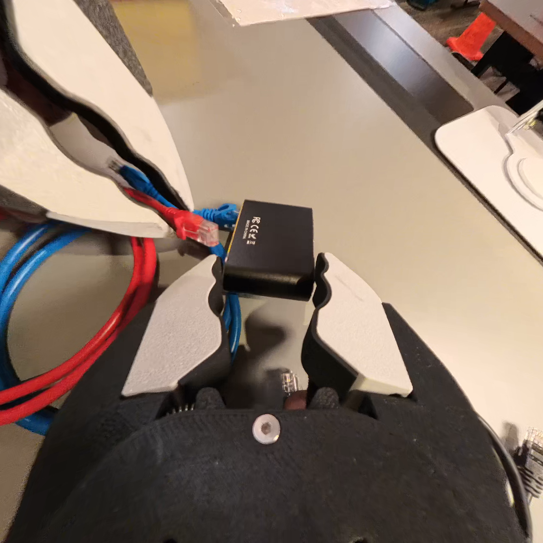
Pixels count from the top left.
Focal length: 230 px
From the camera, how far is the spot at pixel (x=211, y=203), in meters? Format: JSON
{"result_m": 0.183}

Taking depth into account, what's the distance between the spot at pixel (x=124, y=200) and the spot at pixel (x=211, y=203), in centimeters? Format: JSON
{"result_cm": 8.3}

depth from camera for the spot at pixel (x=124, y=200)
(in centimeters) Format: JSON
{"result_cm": 10.5}

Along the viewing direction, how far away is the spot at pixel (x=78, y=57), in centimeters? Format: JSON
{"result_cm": 8.2}

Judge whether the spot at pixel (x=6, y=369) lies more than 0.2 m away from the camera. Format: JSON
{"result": false}

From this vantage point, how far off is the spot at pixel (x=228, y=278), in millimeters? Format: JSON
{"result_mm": 127}

